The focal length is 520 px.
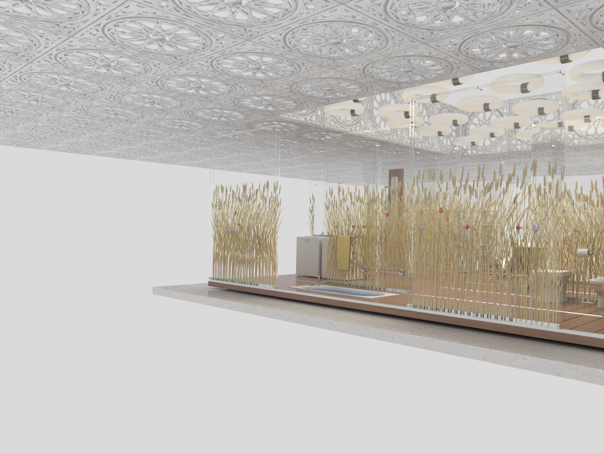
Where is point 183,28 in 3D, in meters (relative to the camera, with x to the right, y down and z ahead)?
(-1.10, -1.84, 4.85)

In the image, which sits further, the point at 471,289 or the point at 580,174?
the point at 580,174

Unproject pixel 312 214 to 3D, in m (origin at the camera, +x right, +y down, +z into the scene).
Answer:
(0.22, -0.25, 11.20)

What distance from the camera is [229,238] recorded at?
9.14m

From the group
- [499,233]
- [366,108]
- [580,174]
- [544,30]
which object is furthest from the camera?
[366,108]

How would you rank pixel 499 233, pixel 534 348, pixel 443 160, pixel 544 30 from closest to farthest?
pixel 544 30 < pixel 534 348 < pixel 499 233 < pixel 443 160

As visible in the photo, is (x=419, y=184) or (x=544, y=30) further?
(x=419, y=184)

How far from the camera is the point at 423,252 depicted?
20.9ft

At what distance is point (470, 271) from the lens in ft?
19.4

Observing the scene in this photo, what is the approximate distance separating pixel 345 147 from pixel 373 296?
275cm

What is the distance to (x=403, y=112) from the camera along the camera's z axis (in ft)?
30.9

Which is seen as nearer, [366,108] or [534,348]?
[534,348]

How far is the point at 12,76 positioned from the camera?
21.5 feet

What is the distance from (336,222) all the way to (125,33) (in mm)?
4958

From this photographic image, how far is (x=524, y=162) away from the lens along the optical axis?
18.1 feet

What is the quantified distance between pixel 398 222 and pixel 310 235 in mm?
3379

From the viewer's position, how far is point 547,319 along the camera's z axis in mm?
5316

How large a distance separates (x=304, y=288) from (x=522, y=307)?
11.9ft

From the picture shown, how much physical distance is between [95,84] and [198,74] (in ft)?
5.05

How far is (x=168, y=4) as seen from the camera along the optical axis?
14.2 ft

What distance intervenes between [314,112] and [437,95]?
11.0 ft

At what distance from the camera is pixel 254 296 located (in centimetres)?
852

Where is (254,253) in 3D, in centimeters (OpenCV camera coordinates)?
(-78, 45, 865)
